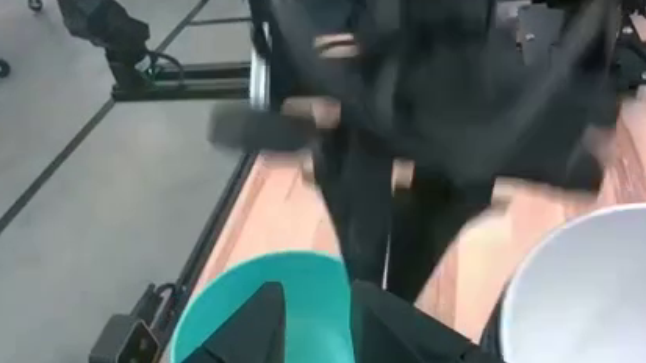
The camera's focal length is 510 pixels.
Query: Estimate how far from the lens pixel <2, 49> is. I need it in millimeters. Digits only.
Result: 3332
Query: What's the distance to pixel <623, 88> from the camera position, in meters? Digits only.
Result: 0.606
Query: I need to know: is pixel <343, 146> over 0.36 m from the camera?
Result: No
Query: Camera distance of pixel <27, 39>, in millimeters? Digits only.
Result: 3395
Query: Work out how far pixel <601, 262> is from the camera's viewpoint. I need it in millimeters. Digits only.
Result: 259
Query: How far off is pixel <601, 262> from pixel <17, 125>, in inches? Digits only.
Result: 110.9
